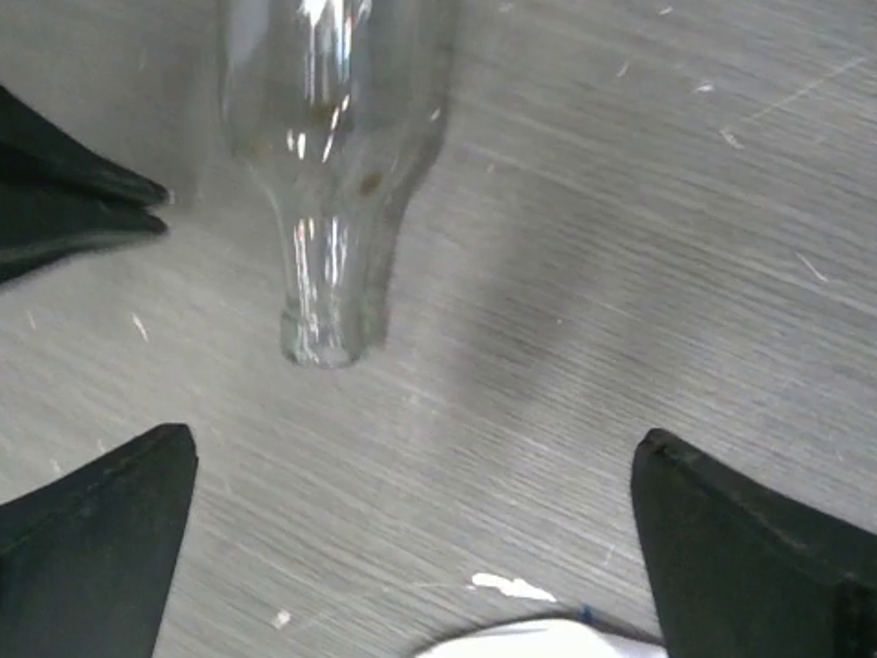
Query: Which side would I find the bottle located at (331, 92) on relative to my fingers, left or right?
1) left
2) right
Result: 1
Query: depth of the bottle located at (331, 92)
1) 277 mm
2) 502 mm
3) 85 mm
4) 153 mm
Result: 1
